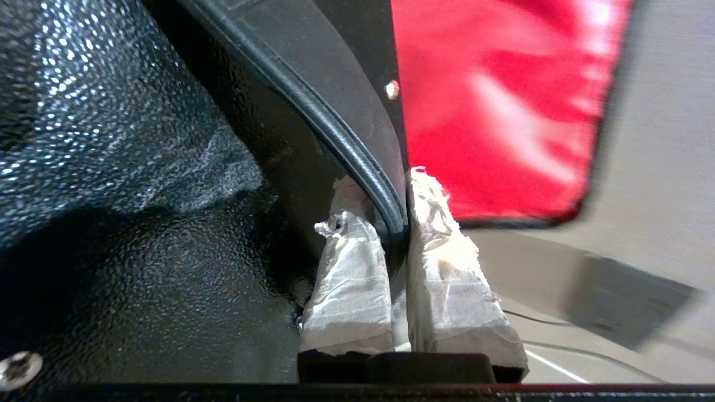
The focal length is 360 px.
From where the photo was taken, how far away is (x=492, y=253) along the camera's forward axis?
44.0 cm

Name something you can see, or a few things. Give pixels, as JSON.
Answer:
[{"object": "case", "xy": [139, 196]}]

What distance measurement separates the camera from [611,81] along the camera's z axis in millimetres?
232

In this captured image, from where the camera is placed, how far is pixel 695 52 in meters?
0.20

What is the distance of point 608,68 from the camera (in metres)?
0.23

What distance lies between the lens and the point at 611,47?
8.60 inches

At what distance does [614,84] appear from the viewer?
0.764 feet

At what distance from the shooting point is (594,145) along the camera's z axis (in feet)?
0.89

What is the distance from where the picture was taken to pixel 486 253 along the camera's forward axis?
44.6 cm
